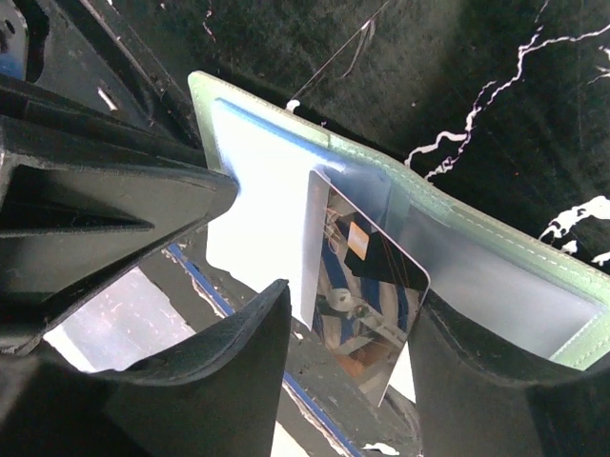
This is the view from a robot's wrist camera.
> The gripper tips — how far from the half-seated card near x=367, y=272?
About 0.7 inches from the half-seated card near x=367, y=272.
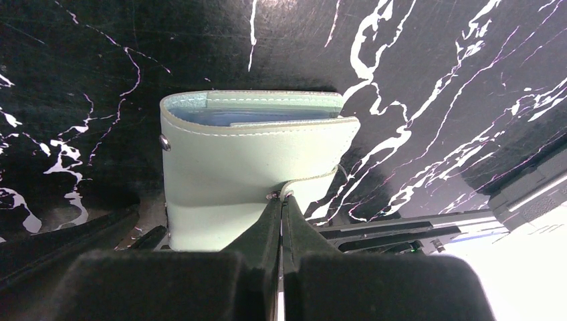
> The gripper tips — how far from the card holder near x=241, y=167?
About 1.5 inches from the card holder near x=241, y=167.
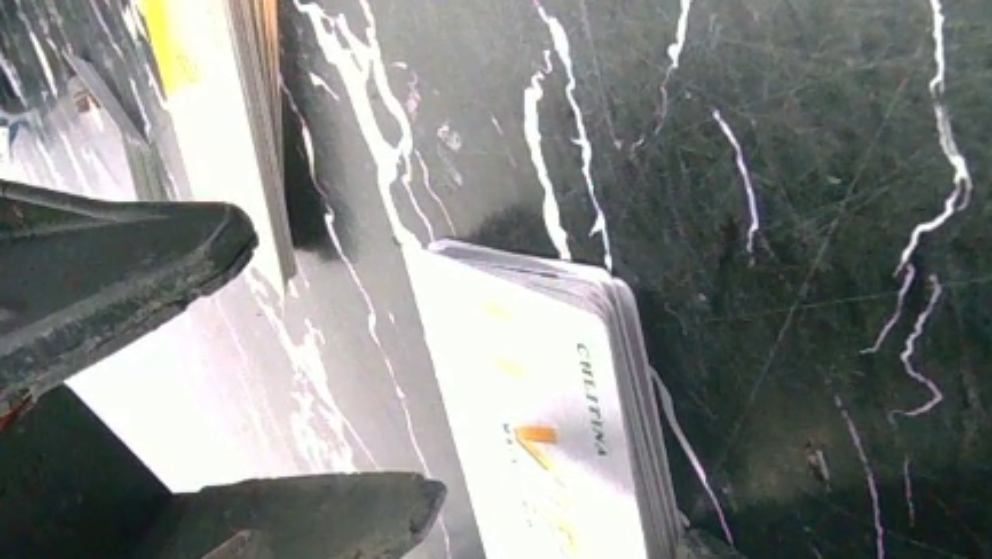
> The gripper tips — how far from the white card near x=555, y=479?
About 0.8 inches from the white card near x=555, y=479.
